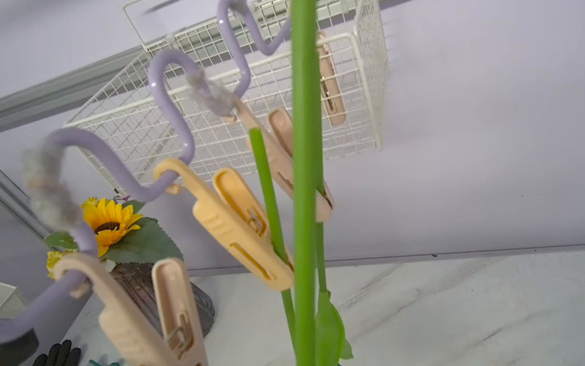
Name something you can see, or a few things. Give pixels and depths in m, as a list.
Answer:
- sunflower bouquet (110, 219): 0.430 m

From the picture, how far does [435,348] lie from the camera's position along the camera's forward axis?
42.5cm

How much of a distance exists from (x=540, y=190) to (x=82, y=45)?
619mm

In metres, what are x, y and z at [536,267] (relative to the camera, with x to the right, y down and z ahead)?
(0.341, 0.111, 0.452)

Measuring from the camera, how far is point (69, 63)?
18.50 inches

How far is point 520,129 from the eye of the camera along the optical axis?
39.4cm

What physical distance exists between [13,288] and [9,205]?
0.22 m

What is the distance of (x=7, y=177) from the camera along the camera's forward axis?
0.68 meters

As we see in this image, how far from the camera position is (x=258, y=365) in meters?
0.50

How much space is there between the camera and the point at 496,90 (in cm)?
37.3

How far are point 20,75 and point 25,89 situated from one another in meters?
0.02

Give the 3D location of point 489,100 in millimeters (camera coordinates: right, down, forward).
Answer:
(226, -86, 382)

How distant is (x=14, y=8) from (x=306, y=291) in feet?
1.80

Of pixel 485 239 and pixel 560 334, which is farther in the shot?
pixel 485 239

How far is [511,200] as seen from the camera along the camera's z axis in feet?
1.49

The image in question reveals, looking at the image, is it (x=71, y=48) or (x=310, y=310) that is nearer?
(x=310, y=310)

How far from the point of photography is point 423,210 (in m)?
0.50

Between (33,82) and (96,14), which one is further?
(33,82)
